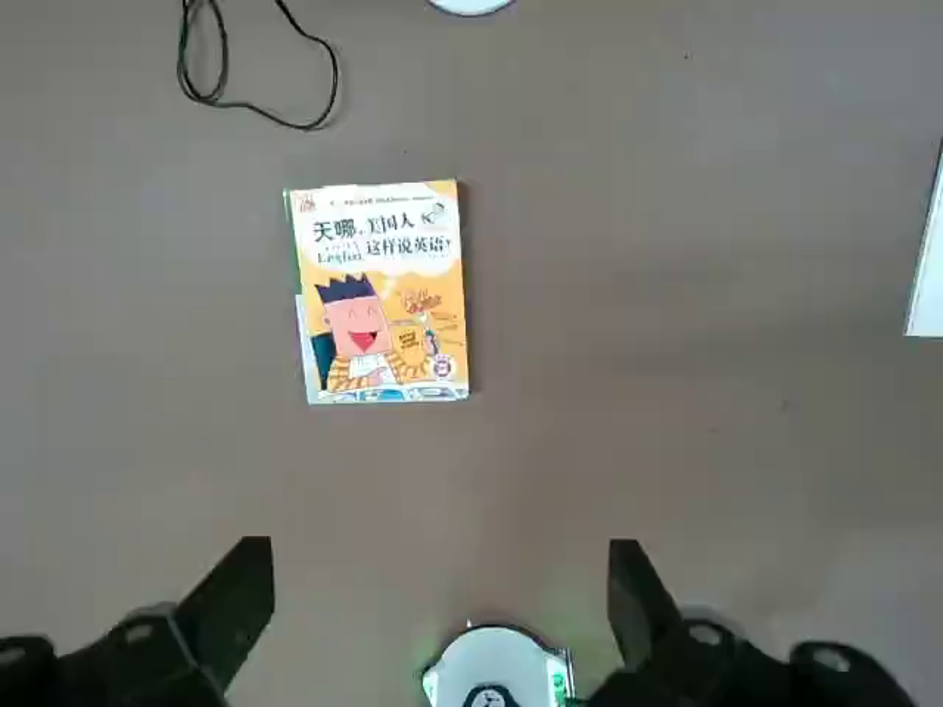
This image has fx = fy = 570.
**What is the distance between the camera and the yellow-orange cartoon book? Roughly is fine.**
It's about 618 millimetres away.

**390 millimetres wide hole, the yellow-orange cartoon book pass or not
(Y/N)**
Y

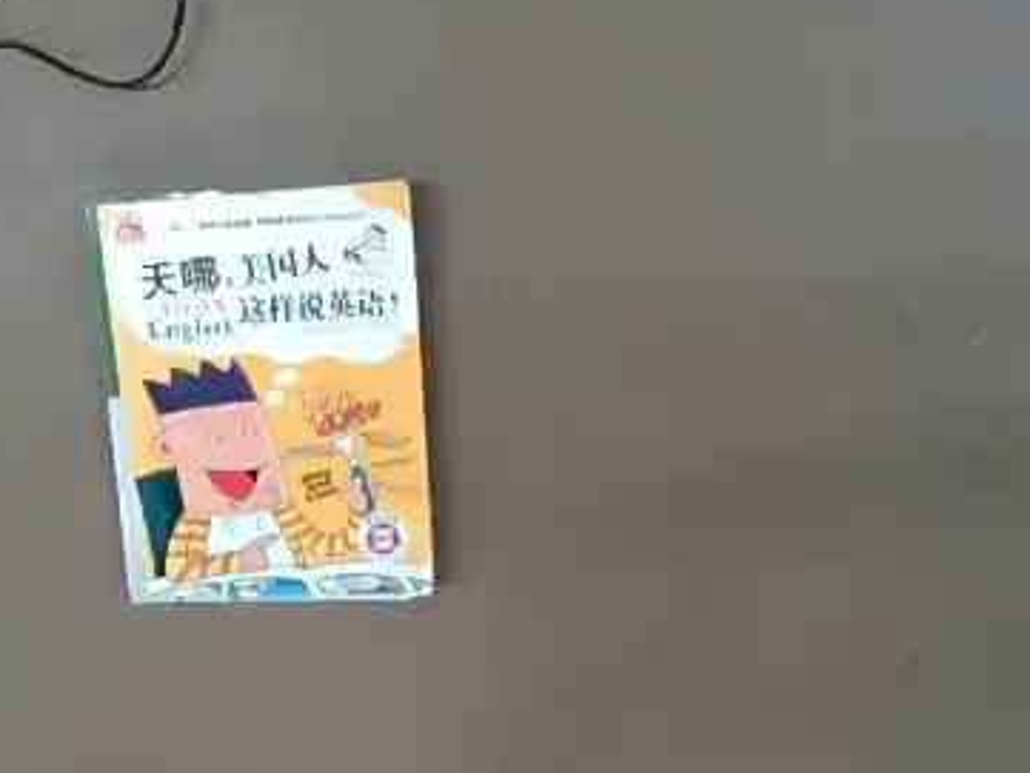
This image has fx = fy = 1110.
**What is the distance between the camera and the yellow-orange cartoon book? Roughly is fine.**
It's about 618 millimetres away.

